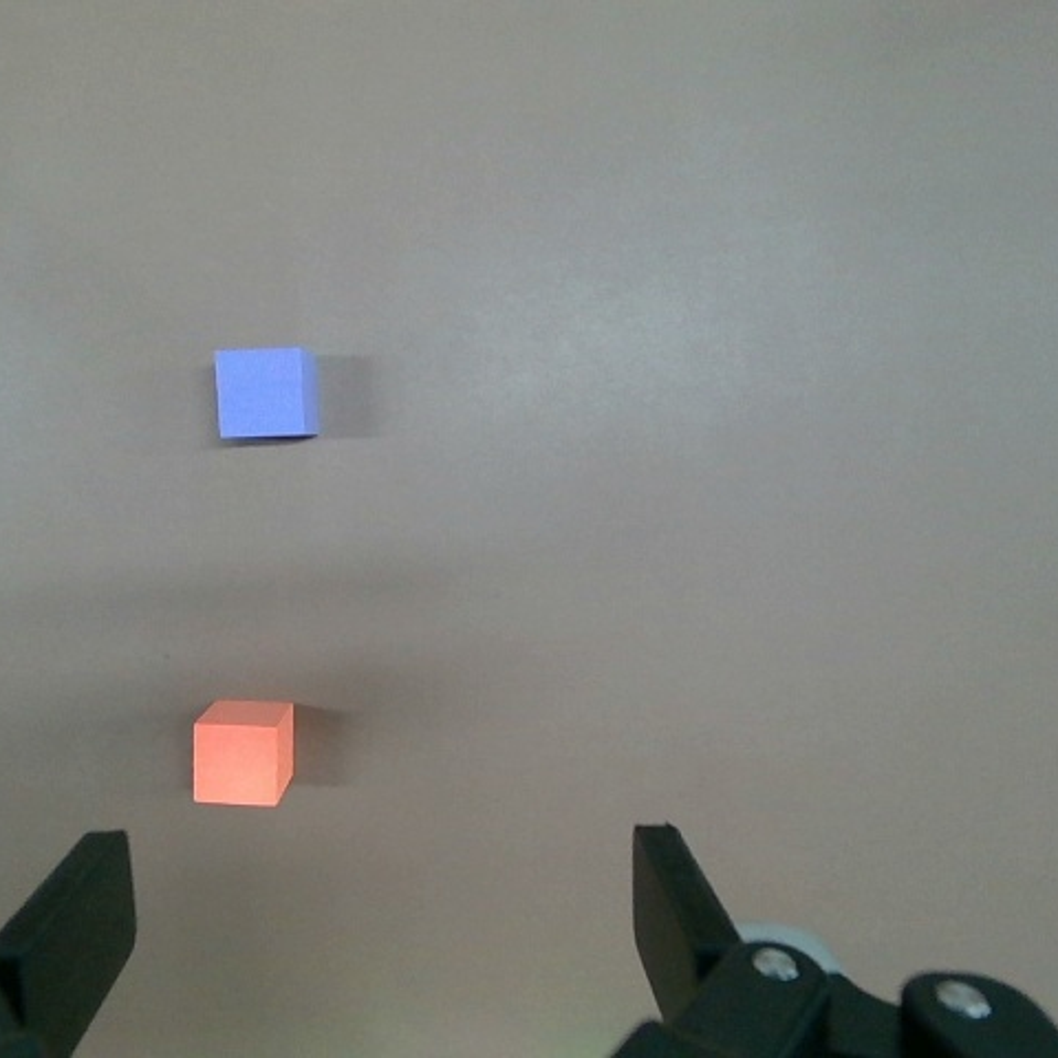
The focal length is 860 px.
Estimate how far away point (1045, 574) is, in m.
0.639
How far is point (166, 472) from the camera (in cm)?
65.4
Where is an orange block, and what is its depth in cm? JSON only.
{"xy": [243, 752], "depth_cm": 61.7}
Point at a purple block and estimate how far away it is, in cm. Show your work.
Pixel: (265, 395)
Edges: (265, 349), (268, 440)
Span in pixels = sqrt((268 - 265)^2 + (440 - 349)^2) = 91 px
True span ≈ 6.1 cm
Distance from the camera = focal length * true span / span in pixels = 860 * 6.1 / 91 = 57.6 cm
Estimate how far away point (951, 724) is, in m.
0.656
